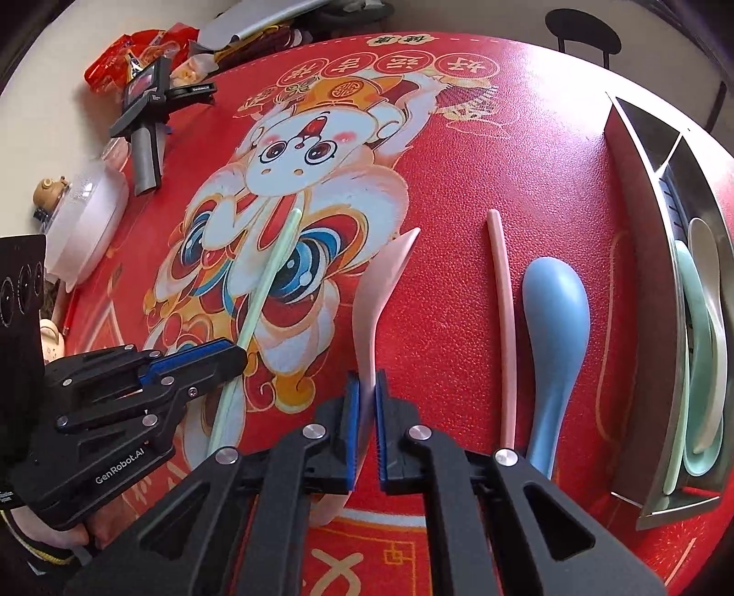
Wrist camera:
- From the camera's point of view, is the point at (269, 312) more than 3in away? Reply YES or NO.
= YES
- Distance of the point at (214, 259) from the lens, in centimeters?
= 19.0
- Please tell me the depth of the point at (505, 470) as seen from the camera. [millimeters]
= 60
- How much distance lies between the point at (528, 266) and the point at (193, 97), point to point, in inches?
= 17.4
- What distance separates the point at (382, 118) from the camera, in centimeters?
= 19.7
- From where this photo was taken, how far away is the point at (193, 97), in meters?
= 0.258
